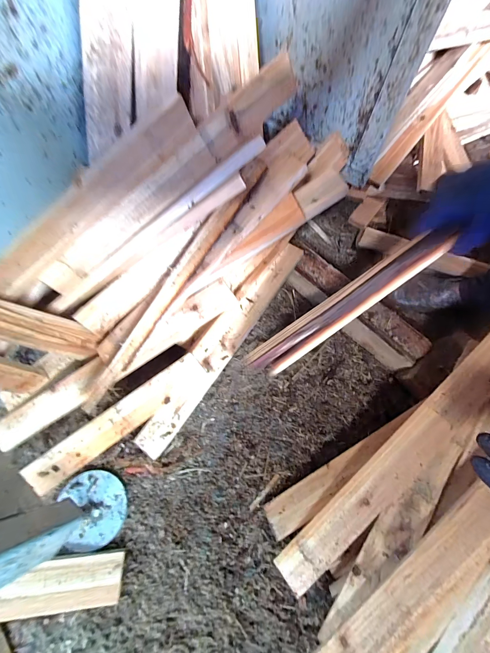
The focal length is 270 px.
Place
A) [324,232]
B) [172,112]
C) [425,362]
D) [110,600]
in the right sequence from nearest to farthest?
[172,112], [110,600], [425,362], [324,232]

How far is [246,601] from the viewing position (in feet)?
1.338

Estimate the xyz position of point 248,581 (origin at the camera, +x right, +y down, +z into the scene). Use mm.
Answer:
(5, 399, 418)

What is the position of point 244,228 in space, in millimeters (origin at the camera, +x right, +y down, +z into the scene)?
(0, -161, 440)

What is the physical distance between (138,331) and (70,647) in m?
0.453

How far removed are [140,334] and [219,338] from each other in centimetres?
14.8

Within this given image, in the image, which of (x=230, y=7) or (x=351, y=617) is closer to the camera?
(x=351, y=617)

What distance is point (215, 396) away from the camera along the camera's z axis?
52.6 centimetres

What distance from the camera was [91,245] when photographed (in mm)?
409

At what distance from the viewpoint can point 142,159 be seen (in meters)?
0.367

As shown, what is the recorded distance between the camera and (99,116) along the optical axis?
34.3 centimetres

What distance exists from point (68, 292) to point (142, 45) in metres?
0.344

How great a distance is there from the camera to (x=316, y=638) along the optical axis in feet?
1.285

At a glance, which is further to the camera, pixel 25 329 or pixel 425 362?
pixel 425 362

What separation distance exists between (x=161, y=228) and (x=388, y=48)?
0.434m

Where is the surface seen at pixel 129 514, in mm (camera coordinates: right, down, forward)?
(-190, 311, 443)

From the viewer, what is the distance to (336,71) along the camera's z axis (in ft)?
1.500

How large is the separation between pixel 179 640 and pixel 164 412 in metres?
0.321

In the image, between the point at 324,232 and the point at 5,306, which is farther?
the point at 324,232

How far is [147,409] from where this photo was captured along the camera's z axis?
18.13 inches

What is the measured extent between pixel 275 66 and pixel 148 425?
60.6 centimetres

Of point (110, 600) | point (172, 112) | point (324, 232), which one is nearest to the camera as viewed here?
point (172, 112)

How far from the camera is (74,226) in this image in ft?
1.221
